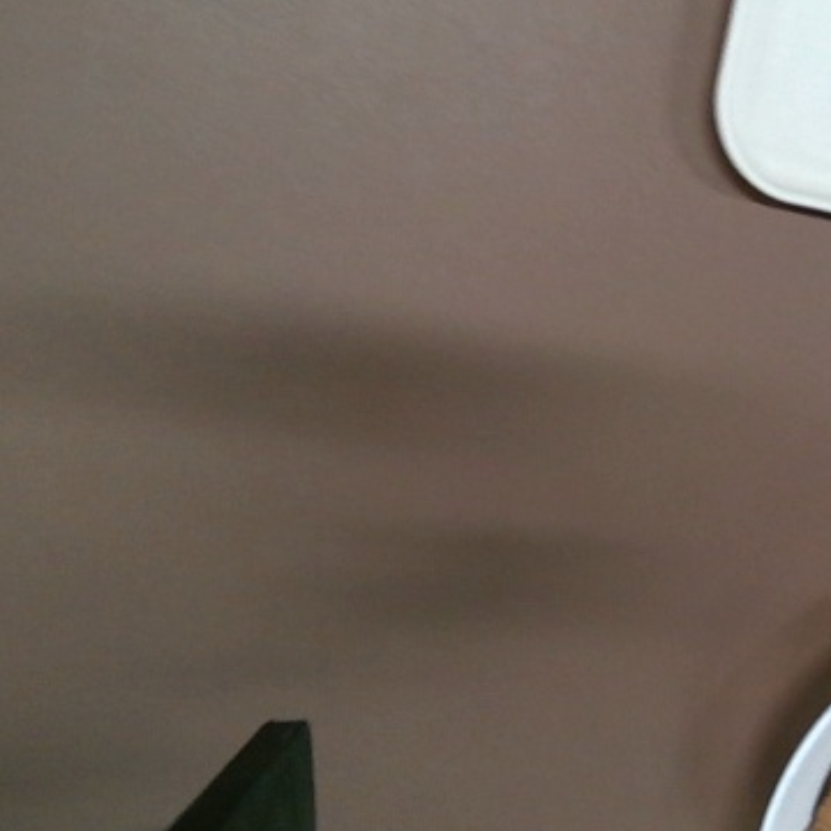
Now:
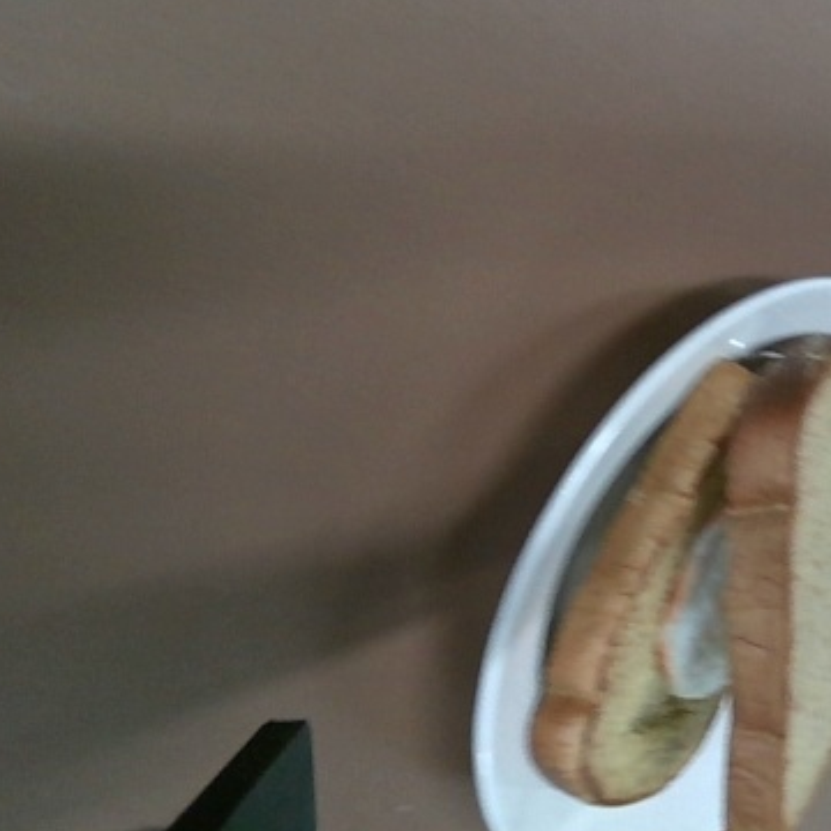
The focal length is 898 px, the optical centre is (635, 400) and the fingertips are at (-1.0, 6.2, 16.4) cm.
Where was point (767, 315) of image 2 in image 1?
out of view
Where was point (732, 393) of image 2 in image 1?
out of view
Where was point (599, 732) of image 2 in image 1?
out of view
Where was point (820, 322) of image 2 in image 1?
out of view
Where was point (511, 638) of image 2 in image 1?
[801, 771]
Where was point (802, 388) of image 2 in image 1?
out of view
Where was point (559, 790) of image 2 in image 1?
out of view
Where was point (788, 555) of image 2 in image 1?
out of view
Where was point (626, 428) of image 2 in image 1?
out of view
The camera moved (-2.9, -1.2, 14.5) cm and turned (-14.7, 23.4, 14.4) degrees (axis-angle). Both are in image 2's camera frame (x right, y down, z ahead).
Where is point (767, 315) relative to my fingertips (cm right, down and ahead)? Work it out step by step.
Same point in image 1: out of view, so can't triangulate
Depth ≈ 25.8 cm
Right of the camera = (x - centre x) · depth / focal length = (767 - 635) · 25.8 / 898 = 3.8 cm
Down from the camera = (y - centre y) · depth / focal length = (315 - 400) · 25.8 / 898 = -2.4 cm
Offset = (right, down, depth) - fingertips = (3.8, -2.4, 25.8) - (-1.0, 6.2, 16.4) = (4.8, -8.6, 9.4) cm
If I closed now, would that point be between the fingertips? no
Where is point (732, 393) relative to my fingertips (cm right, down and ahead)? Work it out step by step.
Same point in image 1: out of view, so can't triangulate
Depth ≈ 24.8 cm
Right of the camera = (x - centre x) · depth / focal length = (732 - 635) · 24.8 / 898 = 2.7 cm
Down from the camera = (y - centre y) · depth / focal length = (393 - 400) · 24.8 / 898 = -0.2 cm
Offset = (right, down, depth) - fingertips = (2.7, -0.2, 24.8) - (-1.0, 6.2, 16.4) = (3.7, -6.4, 8.4) cm
If I closed now, would that point be between the fingertips? no
